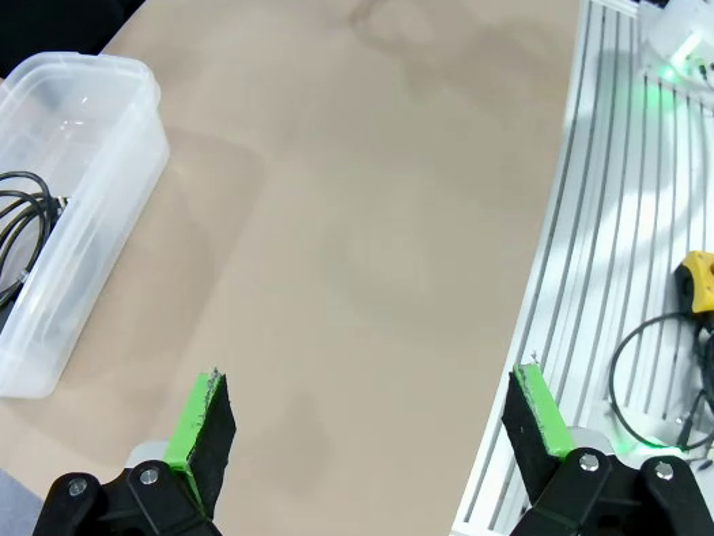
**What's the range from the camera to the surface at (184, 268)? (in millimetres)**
~443 mm

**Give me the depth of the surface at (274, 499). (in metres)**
~0.363 m

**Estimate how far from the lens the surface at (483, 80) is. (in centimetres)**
~52.2 cm

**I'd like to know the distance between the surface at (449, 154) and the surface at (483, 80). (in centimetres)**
~11.7 cm

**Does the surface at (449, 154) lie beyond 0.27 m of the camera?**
Yes

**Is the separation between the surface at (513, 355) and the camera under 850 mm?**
Yes

